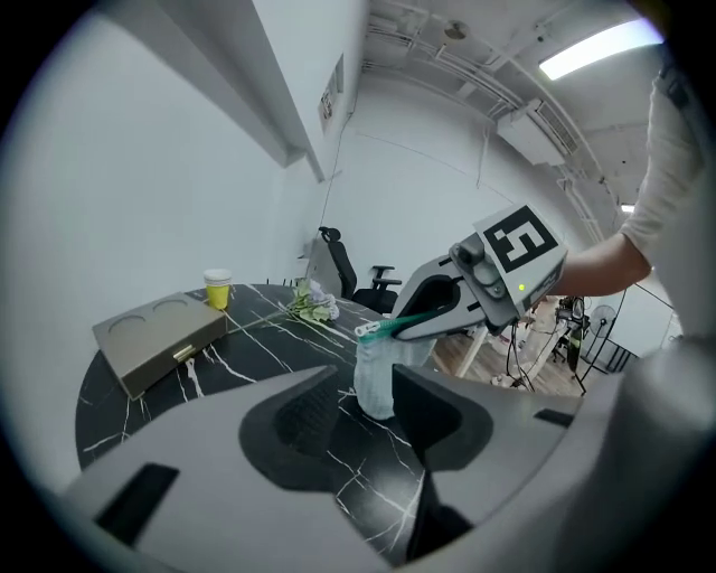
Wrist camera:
depth check: the pouch at (379, 375) beyond the surface at (422, 219)?
No.
Please report the distance between the lens and the surface at (340, 212). I need it in m.
1.71
Is the surface at (324, 170) at less than 3 metres from the camera?
Yes.
Which is further off, the surface at (351, 332) or the surface at (314, 419)?
surface at (351, 332)
